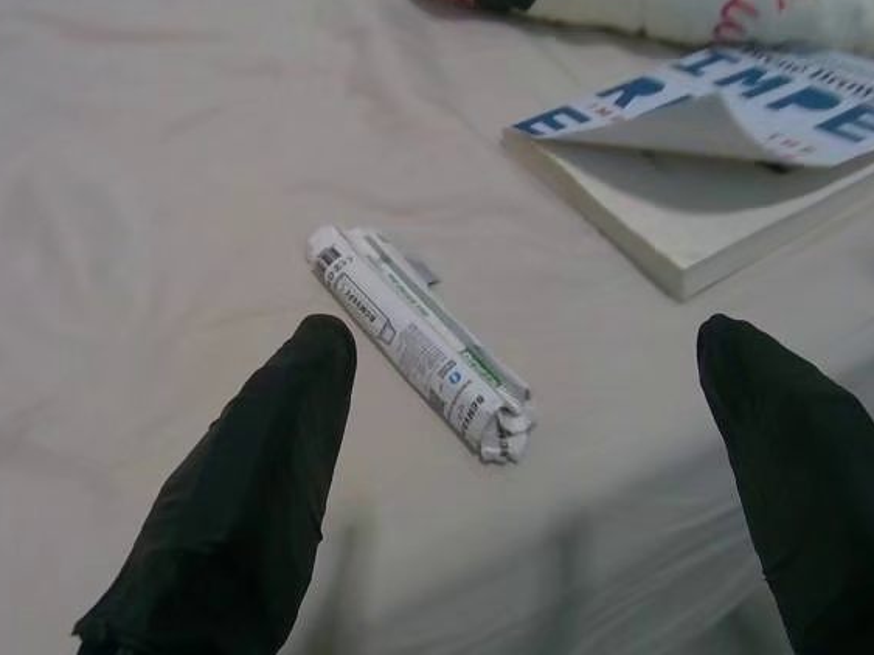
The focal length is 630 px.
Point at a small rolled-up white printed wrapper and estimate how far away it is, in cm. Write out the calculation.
Location: (418, 337)
Endpoints: (394, 367), (450, 315)
Span in the image = sqrt((450 - 394)^2 + (367 - 315)^2) = 76 px
Actual span: about 3.3 cm
Distance from the camera = focal length * actual span / span in the image = 630 * 3.3 / 76 = 27.4 cm
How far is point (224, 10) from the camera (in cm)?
51.3
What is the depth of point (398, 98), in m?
0.406
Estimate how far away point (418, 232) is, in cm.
32.4
